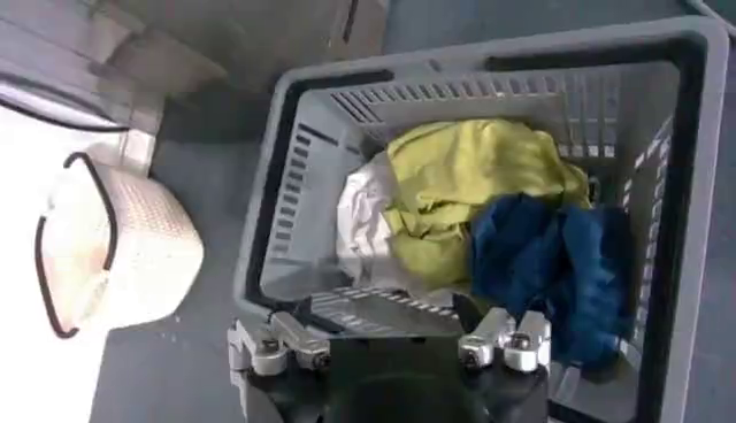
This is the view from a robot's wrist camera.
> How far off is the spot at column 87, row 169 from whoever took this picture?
Approx. 64.4 cm.
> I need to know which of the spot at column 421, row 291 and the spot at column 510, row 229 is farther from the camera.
The spot at column 421, row 291.
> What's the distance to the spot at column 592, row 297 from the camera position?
Approx. 28.7 cm.
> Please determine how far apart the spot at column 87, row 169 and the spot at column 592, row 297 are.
Approx. 75.6 cm.
